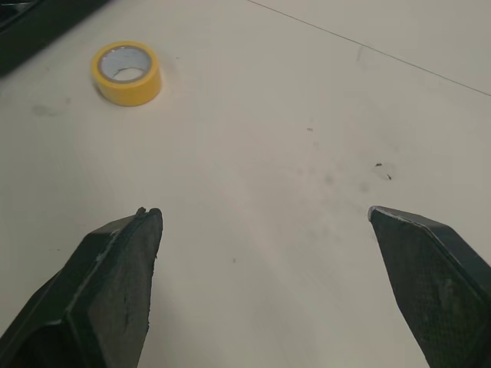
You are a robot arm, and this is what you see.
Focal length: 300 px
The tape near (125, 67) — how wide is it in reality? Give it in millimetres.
Close to 45 mm.
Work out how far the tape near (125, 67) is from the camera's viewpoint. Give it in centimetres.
Somewhere near 23.5 cm.
